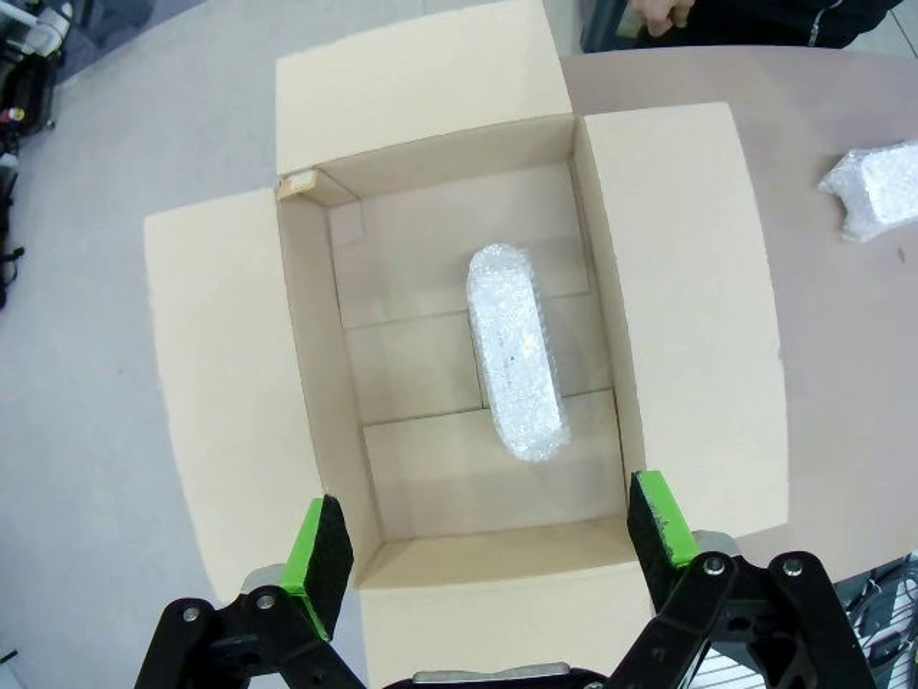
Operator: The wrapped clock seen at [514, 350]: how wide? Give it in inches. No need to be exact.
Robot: 2
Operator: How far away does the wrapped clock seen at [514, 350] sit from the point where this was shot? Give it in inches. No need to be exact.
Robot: 15
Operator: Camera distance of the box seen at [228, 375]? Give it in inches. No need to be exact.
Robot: 15
